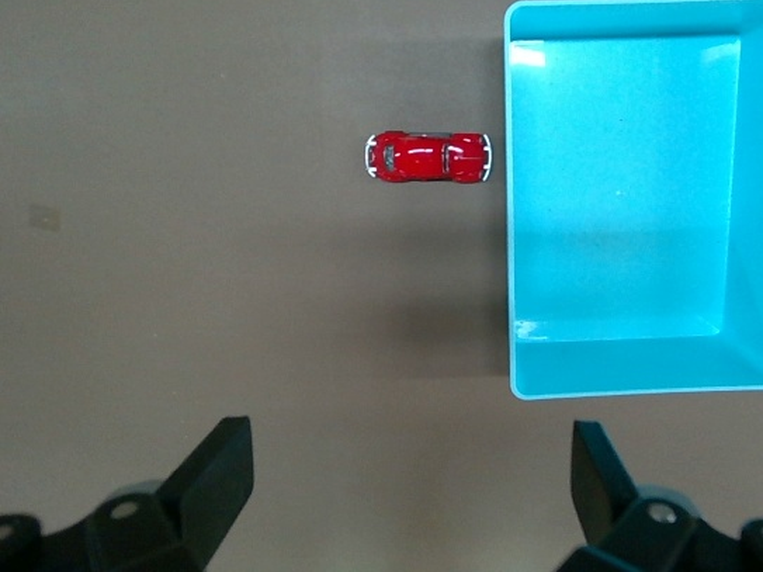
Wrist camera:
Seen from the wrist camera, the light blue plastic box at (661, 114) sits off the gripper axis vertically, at 13.5 centimeters up.
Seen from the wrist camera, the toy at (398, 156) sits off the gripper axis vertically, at 9.3 centimeters up.
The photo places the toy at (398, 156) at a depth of 47.9 centimeters.
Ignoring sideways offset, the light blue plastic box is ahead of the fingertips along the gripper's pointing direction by 37.0 centimeters.
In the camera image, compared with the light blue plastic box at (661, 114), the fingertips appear lower.
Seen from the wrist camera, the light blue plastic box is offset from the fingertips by 21.3 centimeters to the right.
